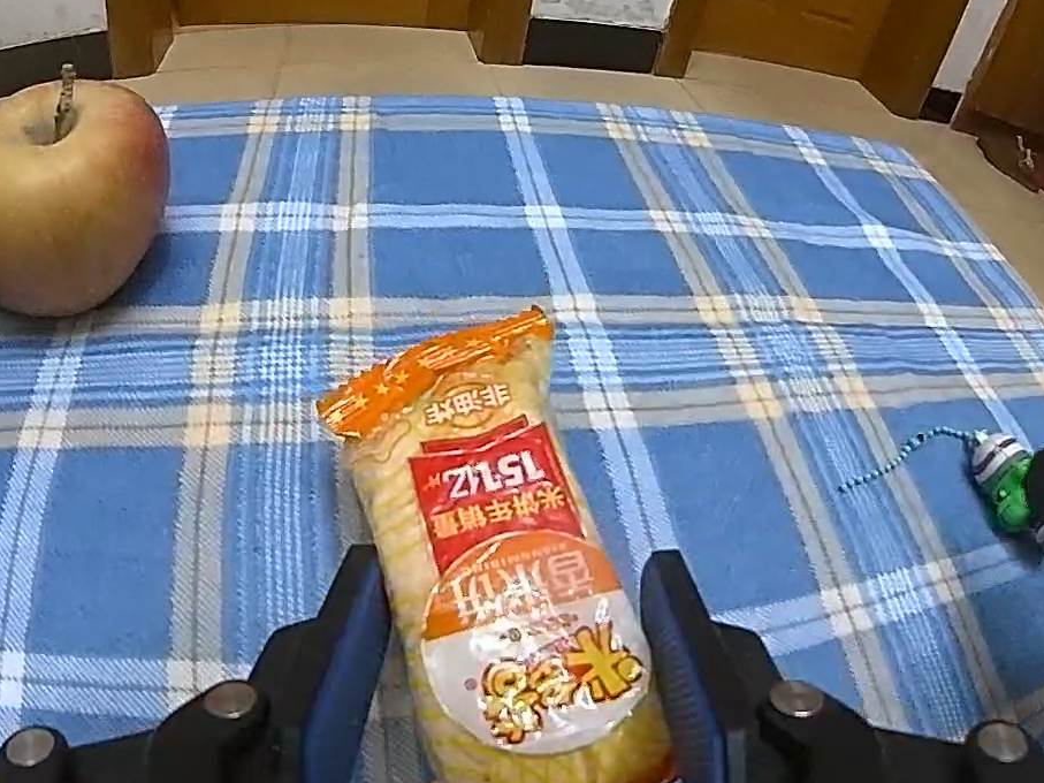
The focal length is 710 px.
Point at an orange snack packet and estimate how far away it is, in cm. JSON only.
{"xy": [528, 659], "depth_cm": 10.1}
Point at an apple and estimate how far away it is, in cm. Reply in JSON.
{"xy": [55, 196], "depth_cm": 14.6}
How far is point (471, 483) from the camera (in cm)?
11.9
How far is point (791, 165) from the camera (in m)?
0.31
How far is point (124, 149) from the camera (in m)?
0.16
